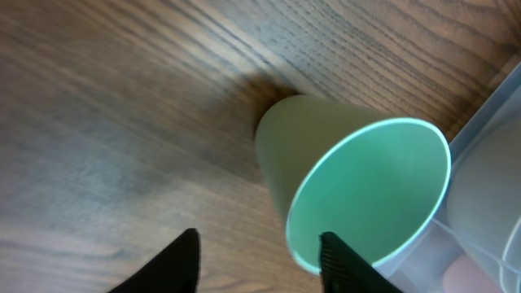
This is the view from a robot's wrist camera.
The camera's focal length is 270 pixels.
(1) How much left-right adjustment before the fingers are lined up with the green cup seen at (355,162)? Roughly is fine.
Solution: right 6 centimeters
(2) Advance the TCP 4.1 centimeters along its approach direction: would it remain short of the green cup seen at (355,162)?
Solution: yep
